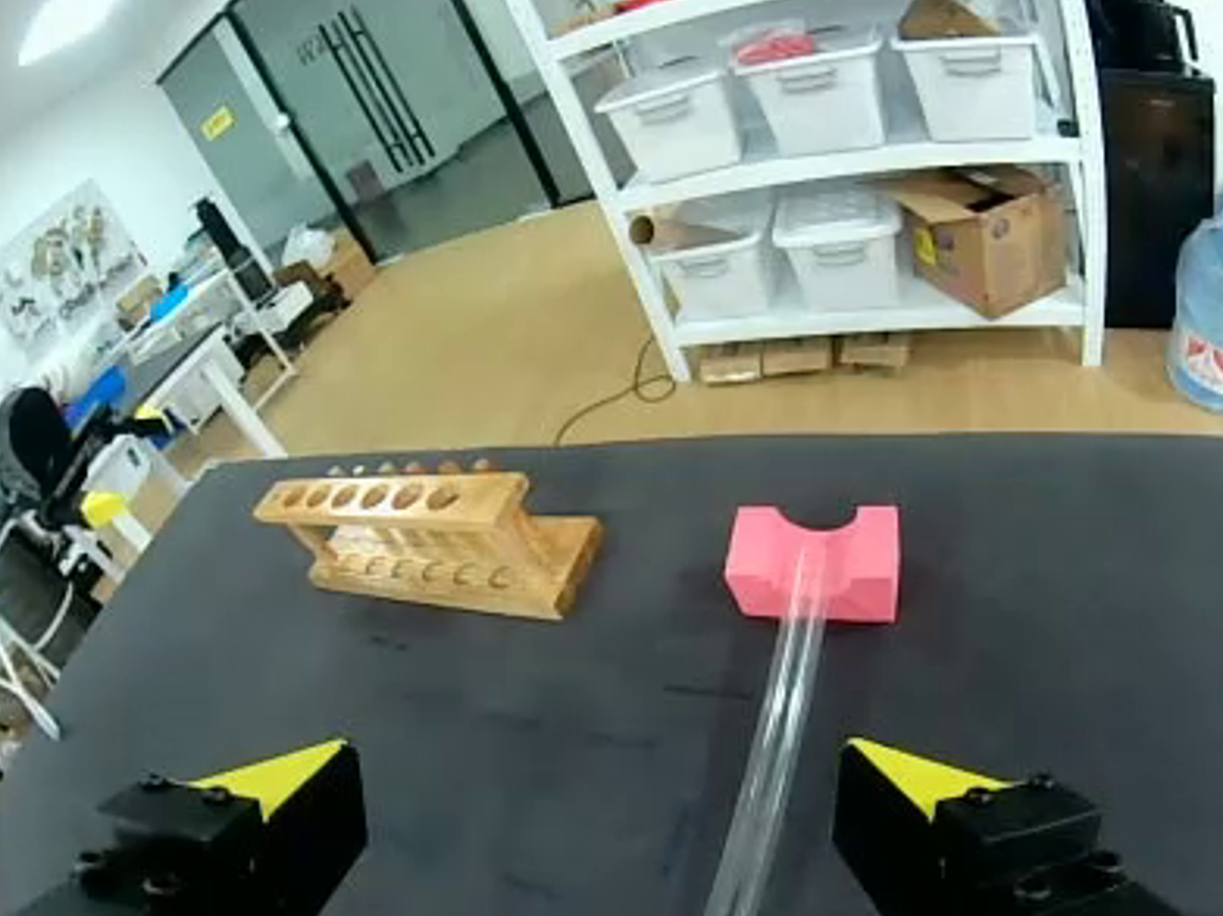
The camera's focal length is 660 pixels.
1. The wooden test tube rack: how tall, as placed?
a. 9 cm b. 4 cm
a.
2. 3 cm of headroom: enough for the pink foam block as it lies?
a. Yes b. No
b.
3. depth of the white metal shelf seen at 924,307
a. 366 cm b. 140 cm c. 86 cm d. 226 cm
b.
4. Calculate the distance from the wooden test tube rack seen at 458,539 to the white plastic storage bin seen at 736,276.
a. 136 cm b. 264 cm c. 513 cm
a.
